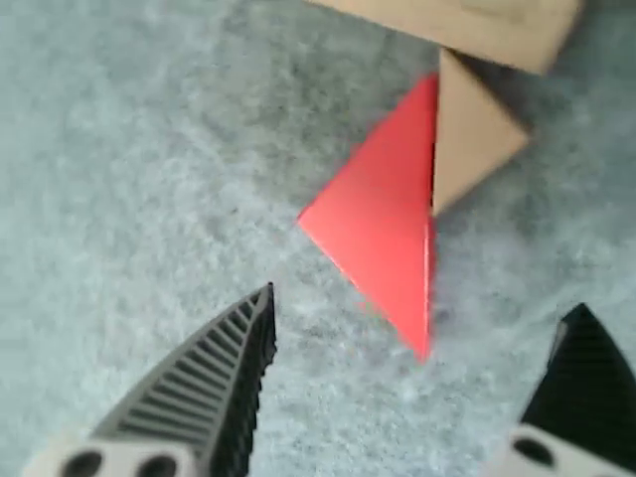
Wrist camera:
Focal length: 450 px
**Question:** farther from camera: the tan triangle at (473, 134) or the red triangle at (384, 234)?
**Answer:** the red triangle

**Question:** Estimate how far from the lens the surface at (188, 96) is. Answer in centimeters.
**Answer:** 18 cm

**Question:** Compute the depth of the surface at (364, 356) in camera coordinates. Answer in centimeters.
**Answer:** 18 cm

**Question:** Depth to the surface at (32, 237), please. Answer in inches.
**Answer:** 10 in

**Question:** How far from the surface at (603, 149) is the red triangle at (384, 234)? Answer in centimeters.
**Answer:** 7 cm

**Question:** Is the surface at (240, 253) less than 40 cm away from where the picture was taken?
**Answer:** yep

